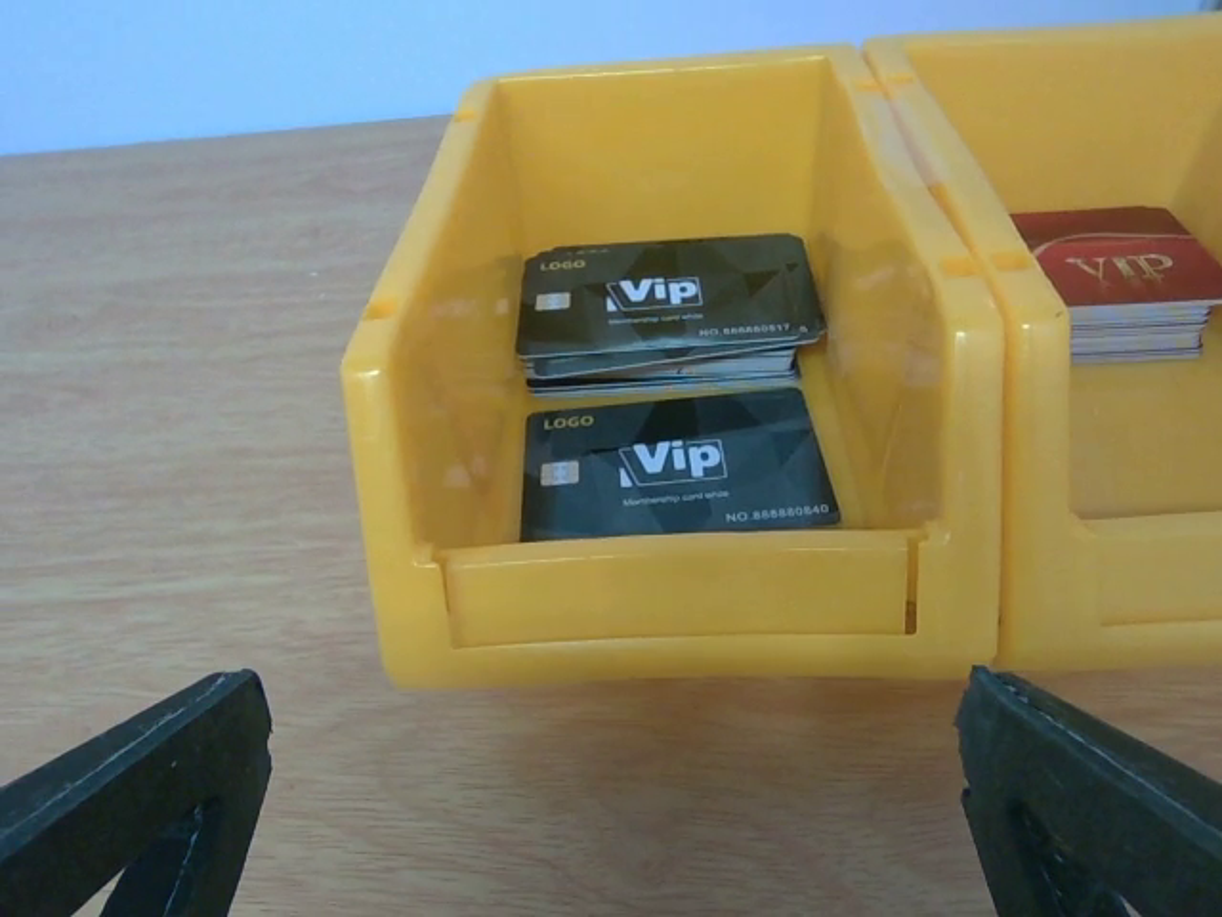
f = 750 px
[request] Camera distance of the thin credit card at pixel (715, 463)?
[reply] 21.4 cm
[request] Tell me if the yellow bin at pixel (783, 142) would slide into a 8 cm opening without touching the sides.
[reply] no
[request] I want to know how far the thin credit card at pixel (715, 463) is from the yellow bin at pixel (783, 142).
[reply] 10.7 cm
